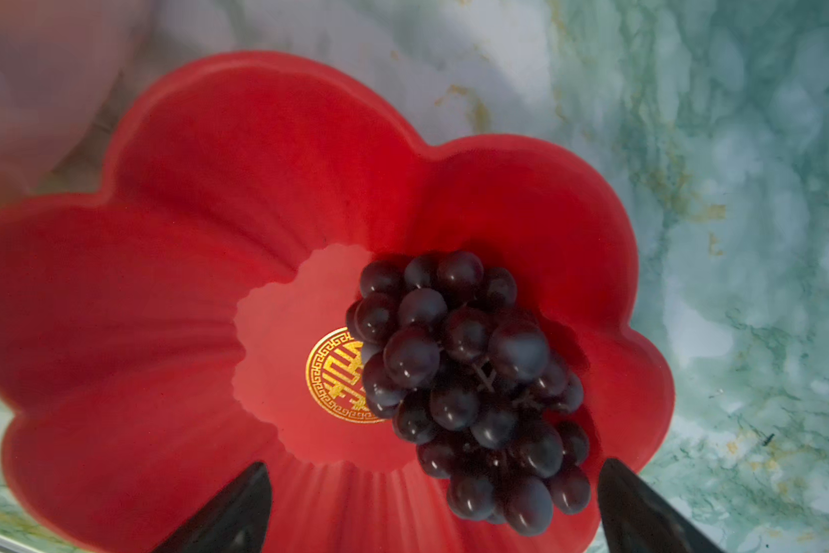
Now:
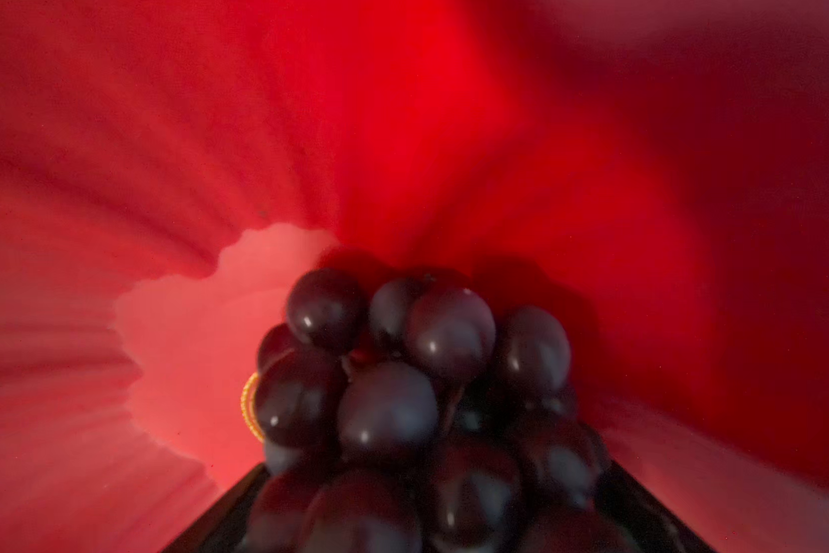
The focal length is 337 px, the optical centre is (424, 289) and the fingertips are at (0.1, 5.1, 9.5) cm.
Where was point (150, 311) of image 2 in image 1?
[256, 308]
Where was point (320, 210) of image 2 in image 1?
[356, 233]
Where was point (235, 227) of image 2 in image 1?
[309, 249]
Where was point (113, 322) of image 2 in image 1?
[234, 318]
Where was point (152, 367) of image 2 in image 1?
[252, 349]
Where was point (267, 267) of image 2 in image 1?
[325, 272]
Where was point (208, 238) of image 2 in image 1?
[293, 257]
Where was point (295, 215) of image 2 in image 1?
[341, 238]
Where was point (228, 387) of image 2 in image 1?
[297, 361]
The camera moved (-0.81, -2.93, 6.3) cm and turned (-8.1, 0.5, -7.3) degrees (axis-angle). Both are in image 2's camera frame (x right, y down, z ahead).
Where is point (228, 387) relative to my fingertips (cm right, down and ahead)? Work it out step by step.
In image 1: (297, 361)
Lens distortion: small
Without the rotation = (297, 361) rotated by (8.1, -0.5, 7.3) degrees = (291, 296)
Parallax in y = 296 - 387 = -91 px
Pixels from centre = 296 - 289 = 7 px
Depth = (focal length · move down - pixels from centre · move ahead) / parallax = (337 · (-2.93) - 7 · 6.3) / (-91) = (-987.41 - 44.1) / (-91) = -1031.51 / (-91) = 11.3 cm
Right of the camera ≈ -6.6 cm
Down from the camera ≈ 3.1 cm
Offset = (right, down, depth) - fingertips = (-6.6, 3.1, 11.3) - (0.1, 5.1, 9.5) = (-6.7, -2.0, 1.8) cm
Would the fingertips close on that exact spot? no
